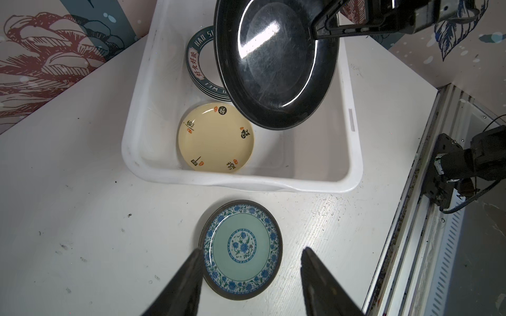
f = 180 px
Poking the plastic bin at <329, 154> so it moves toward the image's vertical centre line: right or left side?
right

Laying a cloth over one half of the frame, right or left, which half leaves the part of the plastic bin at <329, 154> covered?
right

